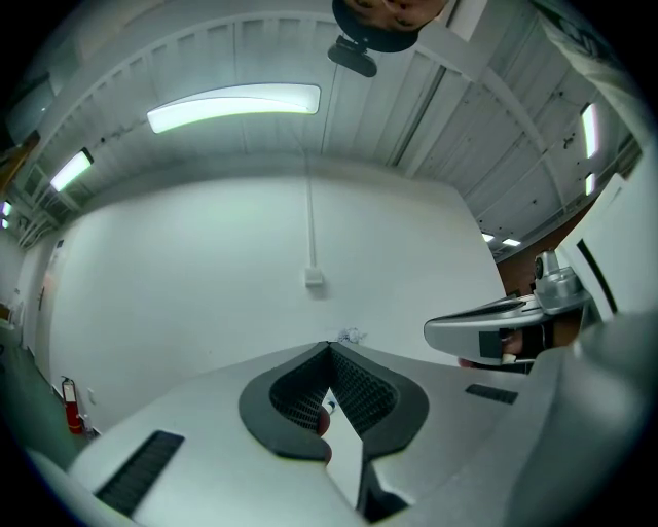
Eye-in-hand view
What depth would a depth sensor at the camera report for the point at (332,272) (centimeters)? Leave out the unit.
69.5
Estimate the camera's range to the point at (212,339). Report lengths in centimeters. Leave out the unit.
50.3
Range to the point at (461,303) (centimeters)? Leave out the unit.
75.0
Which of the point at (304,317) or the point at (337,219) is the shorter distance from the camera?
point at (304,317)
